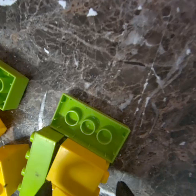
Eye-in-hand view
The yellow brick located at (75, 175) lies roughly 11 millimeters from the fingertips.
